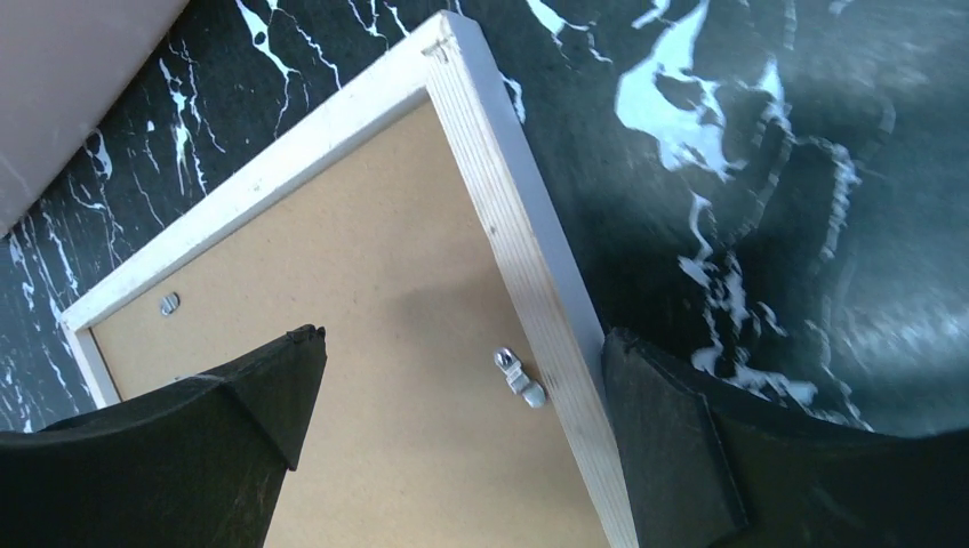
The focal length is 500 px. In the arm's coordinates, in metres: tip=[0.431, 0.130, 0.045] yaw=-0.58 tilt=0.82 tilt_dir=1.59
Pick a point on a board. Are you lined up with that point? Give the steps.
Board: pixel (389, 343)
Going straight down, the gripper lands at: (492, 319)
Gap right in the image ≈ -0.046 m
Gap up in the image ≈ -0.017 m
Image right, in the arm's axes = (cos(yaw), sin(yaw)) = (cos(-0.58), sin(-0.58)) = (0.836, -0.548)
Image up, in the arm's axes = (-sin(yaw), cos(yaw)) = (0.548, 0.836)
Move = gap right × image right + gap up × image up = -0.046 × (0.836, -0.548) + (-0.017) × (0.548, 0.836) = (-0.048, 0.011) m
Goal = tip + move = (0.431, 0.130) + (-0.048, 0.011) = (0.383, 0.141) m
Distance to move = √((-0.048)² + 0.011²) = 0.049 m
Lined up (within 0.02 m)? 0.049 ≥ 0.02, so no
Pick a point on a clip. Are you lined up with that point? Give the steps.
Clip: pixel (520, 377)
Going straight down, the gripper lands at: (492, 319)
Gap right in the image ≈ 0.012 m
Gap up in the image ≈ -0.018 m
Image right, in the arm's axes = (cos(yaw), sin(yaw)) = (cos(-0.58), sin(-0.58)) = (0.836, -0.548)
Image up, in the arm's axes = (-sin(yaw), cos(yaw)) = (0.548, 0.836)
Move = gap right × image right + gap up × image up = 0.012 × (0.836, -0.548) + (-0.018) × (0.548, 0.836) = (0.000, -0.022) m
Goal = tip + move = (0.431, 0.130) + (0.000, -0.022) = (0.431, 0.108) m
Distance to move = √(0.000² + (-0.022)²) = 0.022 m
Lined up (within 0.02 m)? 0.022 ≥ 0.02, so no
